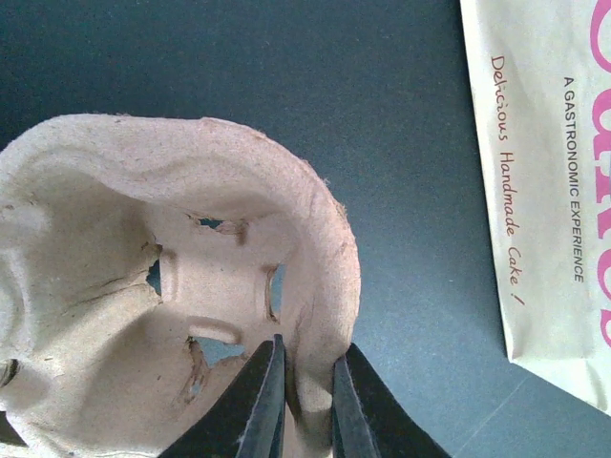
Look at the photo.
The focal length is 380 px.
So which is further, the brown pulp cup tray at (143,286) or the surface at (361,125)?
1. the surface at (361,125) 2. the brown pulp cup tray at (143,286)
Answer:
1
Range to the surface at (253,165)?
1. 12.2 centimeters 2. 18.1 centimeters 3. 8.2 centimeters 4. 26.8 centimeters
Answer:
3
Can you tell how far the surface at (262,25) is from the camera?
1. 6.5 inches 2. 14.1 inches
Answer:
1
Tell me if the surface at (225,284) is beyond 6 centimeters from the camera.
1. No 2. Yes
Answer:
2
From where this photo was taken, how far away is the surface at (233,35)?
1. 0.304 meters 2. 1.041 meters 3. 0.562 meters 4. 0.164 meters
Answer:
4
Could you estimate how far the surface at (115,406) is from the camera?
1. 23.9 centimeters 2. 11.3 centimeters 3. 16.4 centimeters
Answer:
2
